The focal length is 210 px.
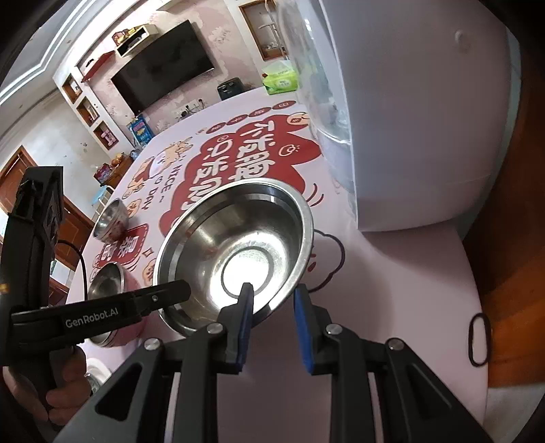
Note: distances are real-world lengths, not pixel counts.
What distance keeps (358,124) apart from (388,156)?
3.0 cm

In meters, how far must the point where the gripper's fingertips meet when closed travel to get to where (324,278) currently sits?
0.082

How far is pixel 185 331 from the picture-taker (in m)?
0.126

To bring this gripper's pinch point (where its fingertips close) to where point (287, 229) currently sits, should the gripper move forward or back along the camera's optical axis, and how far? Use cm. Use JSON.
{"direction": "forward", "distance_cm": 5.0}

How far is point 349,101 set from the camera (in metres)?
0.084

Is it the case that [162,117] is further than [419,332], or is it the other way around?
[162,117]

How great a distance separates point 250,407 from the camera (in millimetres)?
143

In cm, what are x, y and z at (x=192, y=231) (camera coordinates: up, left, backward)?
(0.4, 8.4, -20.7)

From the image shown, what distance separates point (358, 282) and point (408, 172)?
110mm

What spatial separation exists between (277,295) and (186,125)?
79.9 centimetres

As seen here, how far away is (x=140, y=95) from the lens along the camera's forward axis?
151.7cm

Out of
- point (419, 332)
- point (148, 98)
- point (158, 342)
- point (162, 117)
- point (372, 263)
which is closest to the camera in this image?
point (158, 342)

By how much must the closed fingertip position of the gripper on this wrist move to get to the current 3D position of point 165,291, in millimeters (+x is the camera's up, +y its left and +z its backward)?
(-6, 82, -9)

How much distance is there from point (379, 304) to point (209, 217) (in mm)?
187

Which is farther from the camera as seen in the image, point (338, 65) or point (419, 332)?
point (419, 332)

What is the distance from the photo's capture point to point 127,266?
0.316 metres

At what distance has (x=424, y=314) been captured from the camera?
5.49 inches

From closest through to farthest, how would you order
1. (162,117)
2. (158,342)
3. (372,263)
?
(158,342) → (372,263) → (162,117)

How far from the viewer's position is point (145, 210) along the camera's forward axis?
40.2 cm

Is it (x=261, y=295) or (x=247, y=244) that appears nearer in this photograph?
(x=261, y=295)

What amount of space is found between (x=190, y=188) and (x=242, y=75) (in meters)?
1.822

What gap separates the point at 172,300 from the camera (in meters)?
0.143

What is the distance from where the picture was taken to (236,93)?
1481 mm

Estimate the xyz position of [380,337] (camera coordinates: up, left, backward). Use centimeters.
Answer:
(-8.7, -9.2, -14.6)

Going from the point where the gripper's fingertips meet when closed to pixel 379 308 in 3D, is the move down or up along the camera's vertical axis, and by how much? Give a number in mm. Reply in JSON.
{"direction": "down", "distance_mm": 29}

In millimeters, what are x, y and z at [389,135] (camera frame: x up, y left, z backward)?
(56, -66, -94)

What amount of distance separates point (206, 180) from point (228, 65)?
72.44 inches
